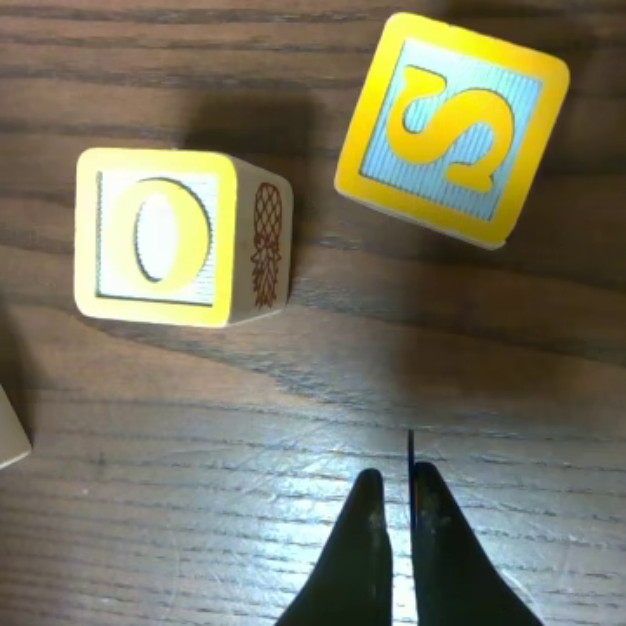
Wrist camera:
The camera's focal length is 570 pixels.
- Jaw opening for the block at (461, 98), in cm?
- Roughly 2.9 centimetres.
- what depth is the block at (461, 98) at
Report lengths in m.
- Roughly 0.086 metres.
